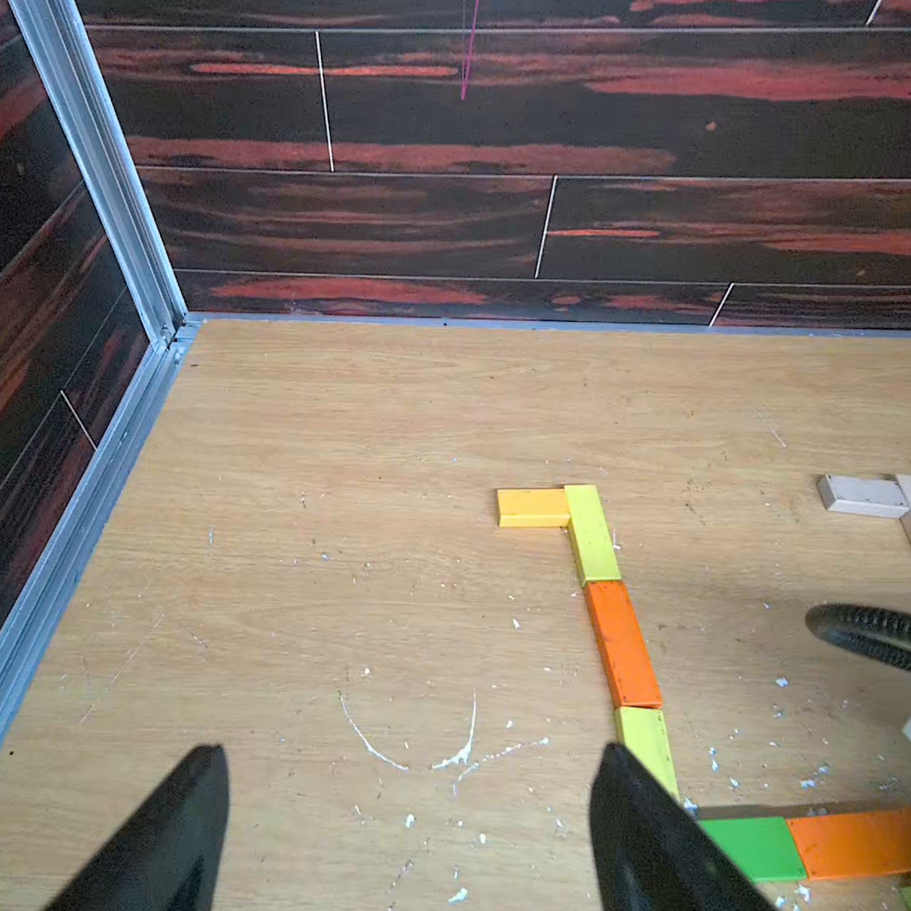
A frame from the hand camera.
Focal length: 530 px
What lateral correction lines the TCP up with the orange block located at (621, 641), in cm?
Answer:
Should be 16.2 cm right.
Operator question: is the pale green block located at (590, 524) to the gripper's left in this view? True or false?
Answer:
False.
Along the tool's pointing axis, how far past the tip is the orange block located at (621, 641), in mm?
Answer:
Looks like 226 mm.
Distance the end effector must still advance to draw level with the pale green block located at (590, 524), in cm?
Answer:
Something like 31.2 cm.
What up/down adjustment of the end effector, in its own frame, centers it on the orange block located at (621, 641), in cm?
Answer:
The gripper should go 18.5 cm down.
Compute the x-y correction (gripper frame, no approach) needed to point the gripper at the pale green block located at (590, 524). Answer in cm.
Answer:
You'd move 16.2 cm right and 14.6 cm down.
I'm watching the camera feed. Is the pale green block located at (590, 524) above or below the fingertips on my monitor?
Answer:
The pale green block located at (590, 524) appears above the fingertips in the frame.
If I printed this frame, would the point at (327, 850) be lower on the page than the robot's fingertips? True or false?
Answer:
True.
